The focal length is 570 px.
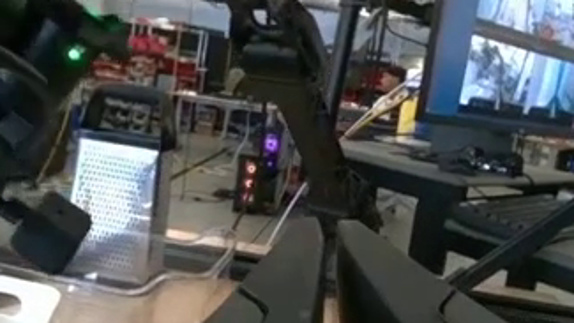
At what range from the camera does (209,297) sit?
529 mm

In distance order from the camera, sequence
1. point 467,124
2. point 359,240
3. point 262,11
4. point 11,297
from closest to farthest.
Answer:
point 359,240, point 11,297, point 262,11, point 467,124

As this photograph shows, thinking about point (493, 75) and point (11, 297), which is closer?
point (11, 297)

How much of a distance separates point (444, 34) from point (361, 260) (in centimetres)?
90.2

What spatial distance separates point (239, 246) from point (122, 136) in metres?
0.186

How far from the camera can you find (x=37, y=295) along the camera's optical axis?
0.454m

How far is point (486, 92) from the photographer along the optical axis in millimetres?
1025

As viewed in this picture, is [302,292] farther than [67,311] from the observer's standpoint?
No

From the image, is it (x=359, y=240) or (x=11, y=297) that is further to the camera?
(x=11, y=297)

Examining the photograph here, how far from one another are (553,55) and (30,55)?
1.065m

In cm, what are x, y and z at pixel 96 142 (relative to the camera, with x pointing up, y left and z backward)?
(2.3, 22.1, -65.7)

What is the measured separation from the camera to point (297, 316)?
6.9cm

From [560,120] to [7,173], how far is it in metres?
1.136

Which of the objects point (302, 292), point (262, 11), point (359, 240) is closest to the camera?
point (302, 292)

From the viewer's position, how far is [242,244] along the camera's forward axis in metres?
0.661

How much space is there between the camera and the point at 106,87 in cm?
66.4

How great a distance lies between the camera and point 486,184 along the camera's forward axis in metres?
0.979

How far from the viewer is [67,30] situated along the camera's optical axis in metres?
0.343

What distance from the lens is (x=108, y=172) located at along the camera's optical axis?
0.662 m

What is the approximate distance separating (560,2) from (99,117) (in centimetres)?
92.3

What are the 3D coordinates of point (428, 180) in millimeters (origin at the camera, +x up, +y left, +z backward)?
(-30, -224, -916)

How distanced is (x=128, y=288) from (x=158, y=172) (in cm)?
18.0

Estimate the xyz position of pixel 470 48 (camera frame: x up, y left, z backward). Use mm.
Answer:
(193, -313, -974)
